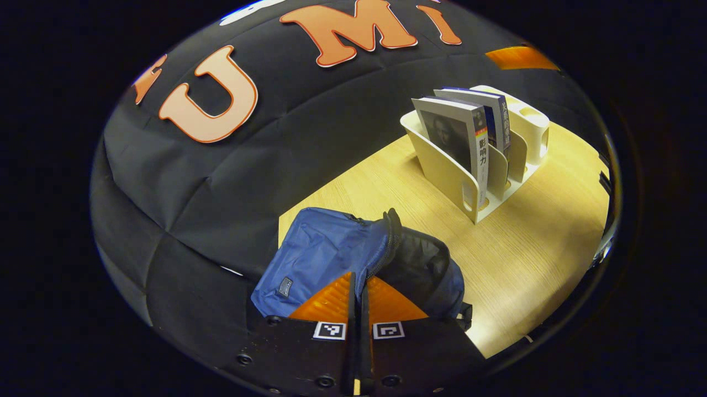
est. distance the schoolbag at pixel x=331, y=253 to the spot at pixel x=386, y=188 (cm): 27.0
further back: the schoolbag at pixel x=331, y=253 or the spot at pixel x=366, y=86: spot at pixel x=366, y=86
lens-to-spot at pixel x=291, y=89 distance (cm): 36.4
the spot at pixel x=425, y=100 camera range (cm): 25.3
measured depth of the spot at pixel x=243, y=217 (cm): 61.2
